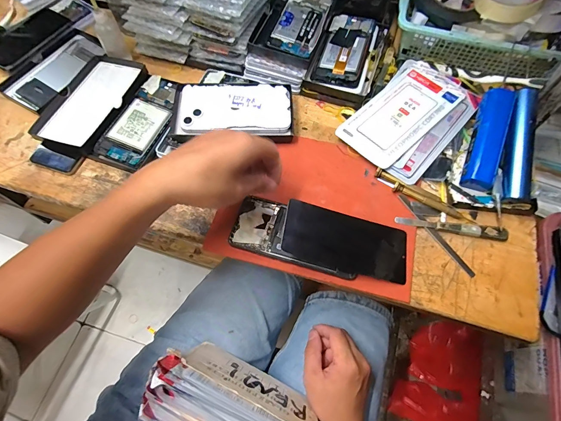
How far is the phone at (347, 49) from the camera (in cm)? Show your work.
Edges: (354, 16), (333, 88)
Real span across the line of sight ≈ 12.1 cm
Span in pixels = sqrt((354 - 333)^2 + (88 - 16)^2) = 75 px
Focal length ≈ 320 px
Depth = focal length * real span / span in pixels = 320 * 12.1 / 75 = 51.6 cm
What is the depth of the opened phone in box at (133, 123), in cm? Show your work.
Edges: (179, 84), (113, 165)
Real span across the line of sight ≈ 15.8 cm
Span in pixels = sqrt((179 - 113)^2 + (165 - 84)^2) = 104 px
Depth = focal length * real span / span in pixels = 320 * 15.8 / 104 = 48.6 cm
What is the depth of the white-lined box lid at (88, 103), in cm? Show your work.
Edges: (126, 60), (55, 143)
Real span across the line of sight ≈ 17.1 cm
Span in pixels = sqrt((126 - 55)^2 + (143 - 60)^2) = 109 px
Depth = focal length * real span / span in pixels = 320 * 17.1 / 109 = 50.2 cm
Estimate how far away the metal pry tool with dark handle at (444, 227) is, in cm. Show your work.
Edges: (394, 219), (508, 235)
Real span across the line of sight ≈ 14.6 cm
Span in pixels = sqrt((508 - 394)^2 + (235 - 219)^2) = 115 px
Depth = focal length * real span / span in pixels = 320 * 14.6 / 115 = 40.6 cm
